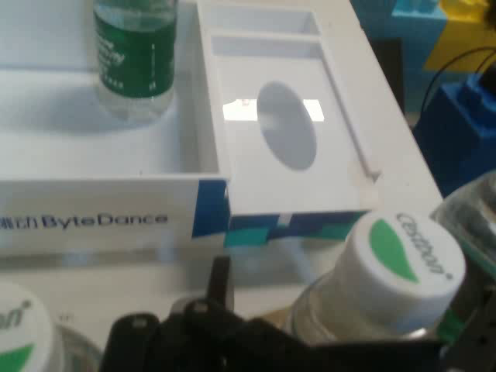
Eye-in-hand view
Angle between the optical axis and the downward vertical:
40°
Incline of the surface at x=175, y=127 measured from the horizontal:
1°
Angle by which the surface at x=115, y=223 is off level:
90°
